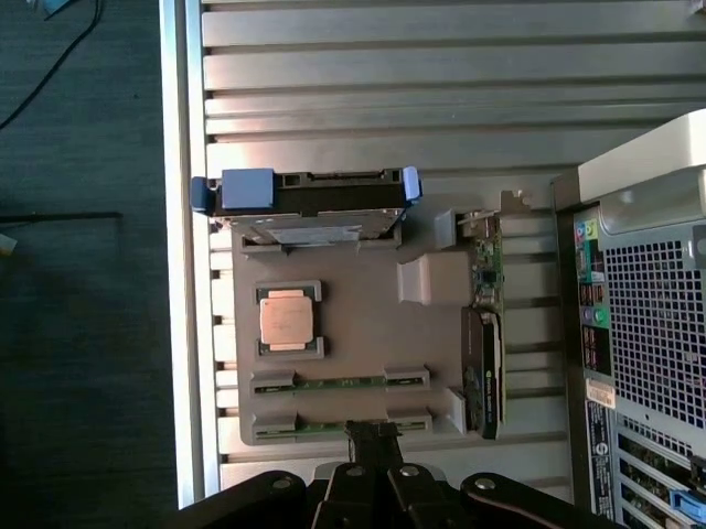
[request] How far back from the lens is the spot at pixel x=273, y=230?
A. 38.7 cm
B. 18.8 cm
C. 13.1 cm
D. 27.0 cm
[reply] D
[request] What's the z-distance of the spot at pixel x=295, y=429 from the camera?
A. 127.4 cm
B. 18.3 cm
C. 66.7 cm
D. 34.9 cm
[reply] D
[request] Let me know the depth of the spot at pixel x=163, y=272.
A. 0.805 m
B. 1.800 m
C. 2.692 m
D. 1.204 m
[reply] D
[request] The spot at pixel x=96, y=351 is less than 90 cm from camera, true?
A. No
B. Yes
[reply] A
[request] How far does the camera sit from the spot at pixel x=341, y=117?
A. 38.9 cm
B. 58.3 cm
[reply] A
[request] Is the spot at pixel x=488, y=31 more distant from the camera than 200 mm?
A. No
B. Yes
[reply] B
